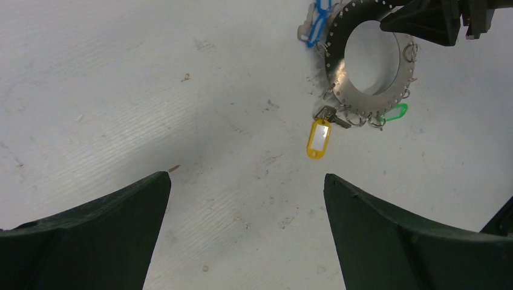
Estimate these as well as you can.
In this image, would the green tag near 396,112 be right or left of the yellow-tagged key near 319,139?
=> right
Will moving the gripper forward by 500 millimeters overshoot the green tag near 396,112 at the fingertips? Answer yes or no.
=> yes
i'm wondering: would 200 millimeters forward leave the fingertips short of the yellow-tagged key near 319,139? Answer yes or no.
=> no
